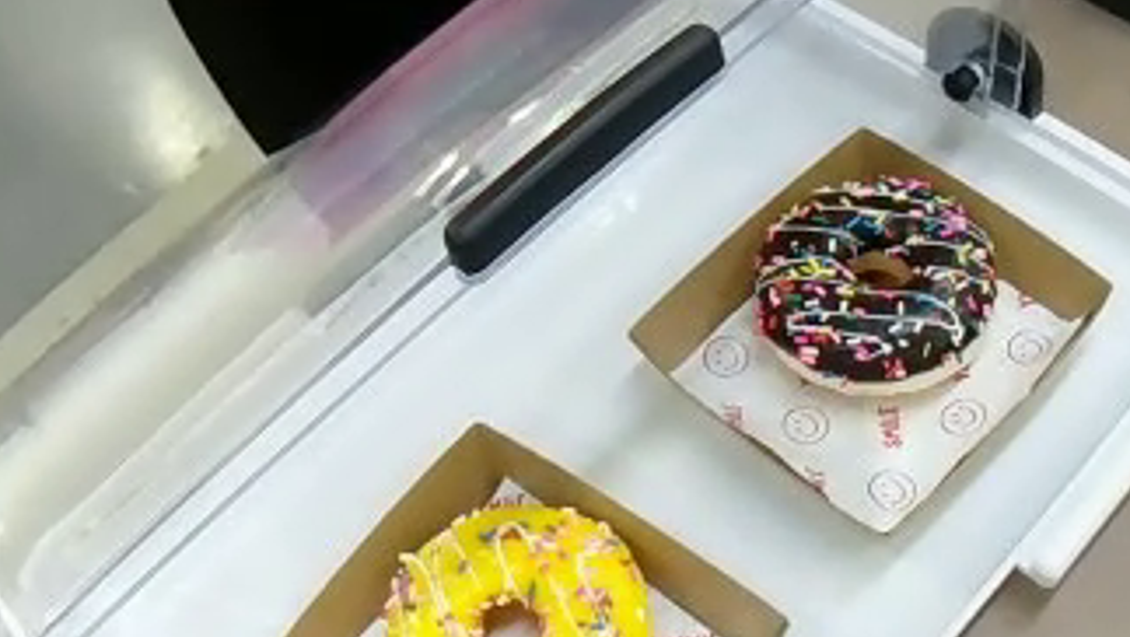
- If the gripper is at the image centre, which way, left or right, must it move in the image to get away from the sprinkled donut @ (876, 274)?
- left
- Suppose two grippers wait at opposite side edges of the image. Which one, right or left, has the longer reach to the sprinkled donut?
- left
